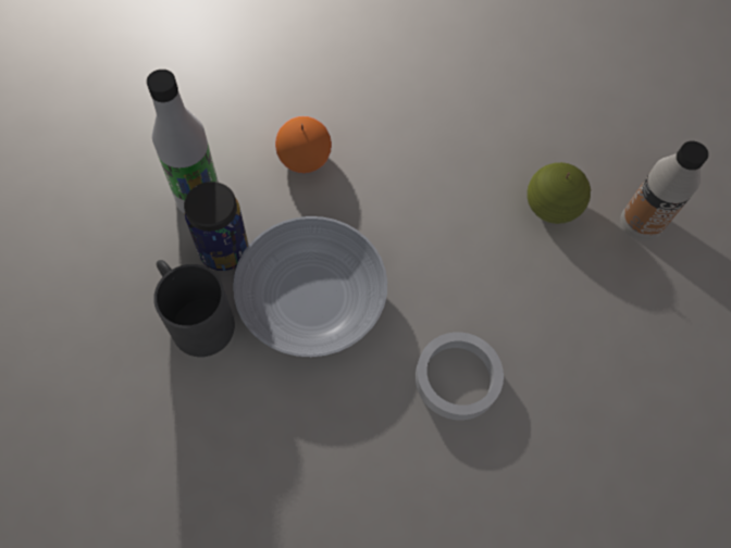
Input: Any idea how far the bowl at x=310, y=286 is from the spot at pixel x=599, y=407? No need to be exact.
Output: about 36cm
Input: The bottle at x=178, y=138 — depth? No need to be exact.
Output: about 81cm
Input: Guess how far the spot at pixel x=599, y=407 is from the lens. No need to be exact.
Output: about 87cm
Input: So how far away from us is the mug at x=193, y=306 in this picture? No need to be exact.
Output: about 90cm
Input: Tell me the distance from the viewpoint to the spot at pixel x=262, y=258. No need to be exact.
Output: about 91cm
